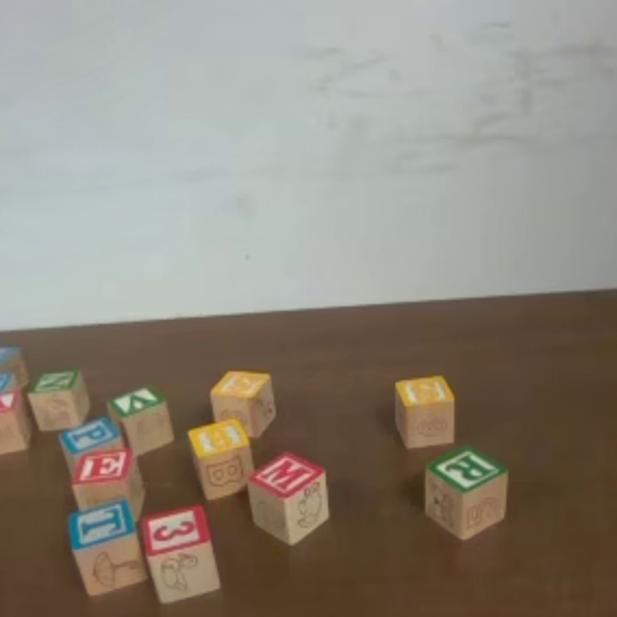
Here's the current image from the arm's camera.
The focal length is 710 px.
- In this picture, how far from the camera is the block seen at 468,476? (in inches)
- 13.7 inches.
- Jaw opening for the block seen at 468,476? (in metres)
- 0.038 metres.
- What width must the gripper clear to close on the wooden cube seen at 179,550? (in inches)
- 1.2 inches.
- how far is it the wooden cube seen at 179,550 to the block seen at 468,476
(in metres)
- 0.144 metres.
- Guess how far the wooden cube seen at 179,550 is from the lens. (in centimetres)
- 32.7 centimetres.
